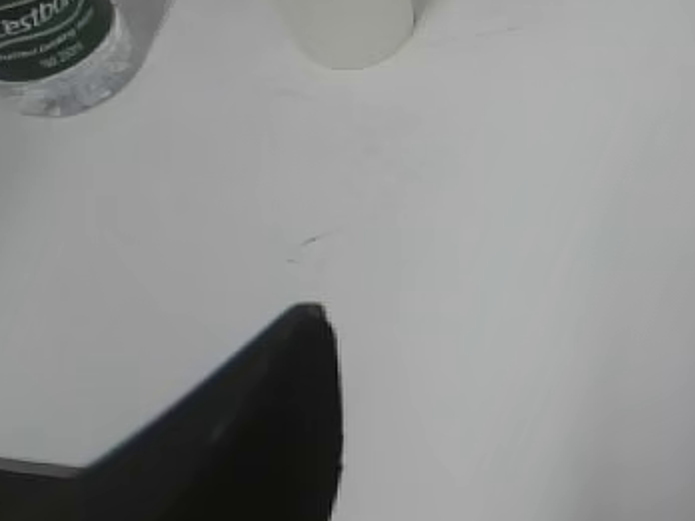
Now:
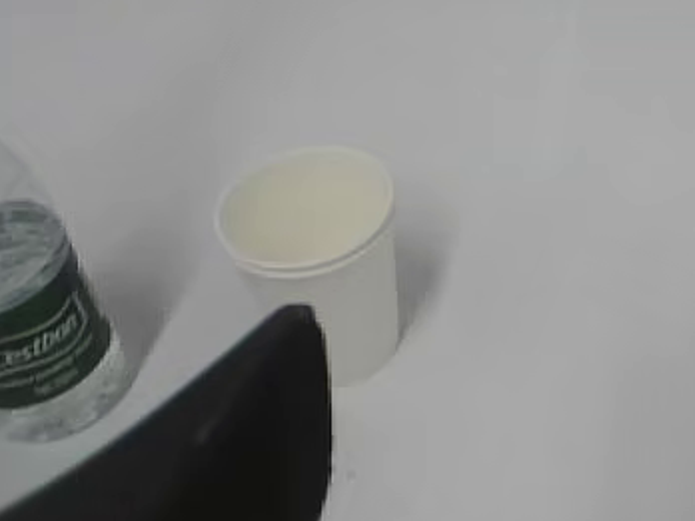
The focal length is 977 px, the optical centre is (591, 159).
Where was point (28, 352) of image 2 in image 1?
[27, 22]
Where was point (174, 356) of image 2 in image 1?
[182, 36]
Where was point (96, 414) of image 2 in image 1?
[109, 91]
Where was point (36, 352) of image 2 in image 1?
[35, 23]
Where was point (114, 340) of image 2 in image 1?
[118, 18]
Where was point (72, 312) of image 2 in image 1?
out of view
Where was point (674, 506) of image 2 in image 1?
[694, 184]
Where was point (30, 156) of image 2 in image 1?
out of view
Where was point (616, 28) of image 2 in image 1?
out of view
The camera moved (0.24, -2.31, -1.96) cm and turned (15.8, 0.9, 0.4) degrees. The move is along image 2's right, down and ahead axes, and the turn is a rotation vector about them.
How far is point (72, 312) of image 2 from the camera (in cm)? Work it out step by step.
Same point in image 1: out of view, so can't triangulate
Depth by eye ≈ 40.5 cm
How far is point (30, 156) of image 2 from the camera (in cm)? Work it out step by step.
Same point in image 1: out of view, so can't triangulate
Depth by eye ≈ 58.0 cm
